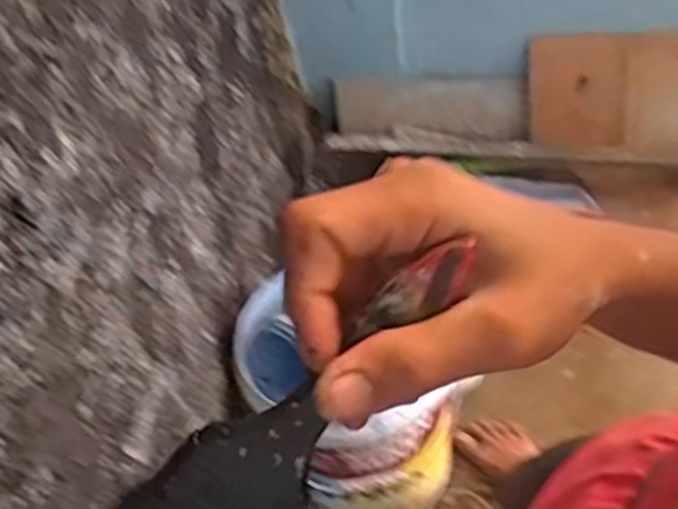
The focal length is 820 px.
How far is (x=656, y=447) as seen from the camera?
21.16 inches

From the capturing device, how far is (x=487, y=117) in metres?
1.690

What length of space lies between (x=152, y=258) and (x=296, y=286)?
688 millimetres

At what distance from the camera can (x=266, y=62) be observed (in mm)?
1546

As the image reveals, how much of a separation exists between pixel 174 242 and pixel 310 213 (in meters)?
0.761

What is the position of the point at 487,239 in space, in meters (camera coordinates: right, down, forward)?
(0.050, -0.005, 0.271)

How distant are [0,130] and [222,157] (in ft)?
1.971

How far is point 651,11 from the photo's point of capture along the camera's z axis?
143.3 centimetres

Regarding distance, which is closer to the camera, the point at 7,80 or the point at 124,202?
the point at 7,80

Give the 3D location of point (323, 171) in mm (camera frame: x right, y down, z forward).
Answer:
(-23, -169, 1773)

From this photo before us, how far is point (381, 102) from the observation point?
1682 millimetres

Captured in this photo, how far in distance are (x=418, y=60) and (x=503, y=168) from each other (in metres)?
0.263

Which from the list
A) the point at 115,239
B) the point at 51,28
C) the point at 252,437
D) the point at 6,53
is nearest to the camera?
the point at 252,437

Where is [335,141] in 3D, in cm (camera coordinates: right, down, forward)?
(0.3, -21.1, 160.6)

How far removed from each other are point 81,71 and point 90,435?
1.049 feet

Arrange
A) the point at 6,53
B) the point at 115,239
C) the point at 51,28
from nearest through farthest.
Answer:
the point at 6,53
the point at 51,28
the point at 115,239

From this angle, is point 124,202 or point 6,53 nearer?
point 6,53

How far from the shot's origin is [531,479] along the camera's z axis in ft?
4.352

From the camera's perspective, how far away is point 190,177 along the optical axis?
1.082 meters

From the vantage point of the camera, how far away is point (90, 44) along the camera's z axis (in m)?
0.801

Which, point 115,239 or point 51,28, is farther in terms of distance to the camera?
point 115,239

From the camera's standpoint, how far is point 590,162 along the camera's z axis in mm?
1586

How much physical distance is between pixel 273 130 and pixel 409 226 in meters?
1.335
